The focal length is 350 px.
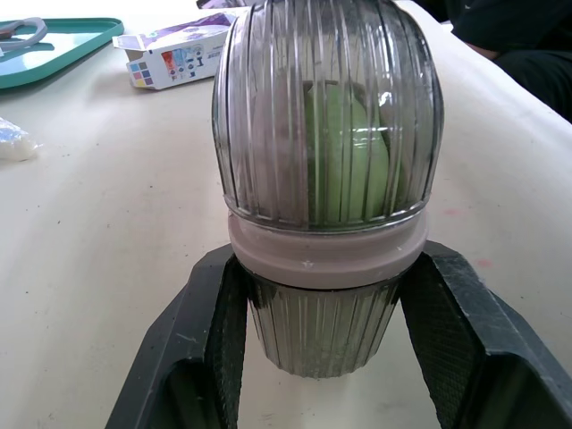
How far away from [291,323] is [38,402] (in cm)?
10.5

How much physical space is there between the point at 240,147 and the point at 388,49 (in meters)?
0.032

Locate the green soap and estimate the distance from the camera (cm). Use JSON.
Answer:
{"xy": [344, 152], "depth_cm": 5.8}

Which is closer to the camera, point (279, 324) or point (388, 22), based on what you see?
point (388, 22)

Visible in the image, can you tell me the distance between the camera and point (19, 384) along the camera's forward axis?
124 millimetres

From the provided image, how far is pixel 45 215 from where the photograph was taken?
192mm

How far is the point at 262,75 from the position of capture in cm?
6.0

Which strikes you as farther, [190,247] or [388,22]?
[190,247]

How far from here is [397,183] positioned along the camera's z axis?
0.061 metres

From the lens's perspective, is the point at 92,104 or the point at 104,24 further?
the point at 104,24

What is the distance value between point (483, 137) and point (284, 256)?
227 millimetres

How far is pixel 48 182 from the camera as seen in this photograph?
215mm

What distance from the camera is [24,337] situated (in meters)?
0.138

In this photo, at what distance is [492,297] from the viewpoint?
2.47 inches

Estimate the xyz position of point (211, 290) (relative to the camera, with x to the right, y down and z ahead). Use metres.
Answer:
(-0.015, 0.015, 0.067)

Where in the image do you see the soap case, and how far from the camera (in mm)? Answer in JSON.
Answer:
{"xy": [322, 332], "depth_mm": 80}

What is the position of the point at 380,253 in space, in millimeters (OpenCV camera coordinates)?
(17, 7, 65)

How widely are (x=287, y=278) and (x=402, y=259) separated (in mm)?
22

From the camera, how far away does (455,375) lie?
2.47 inches
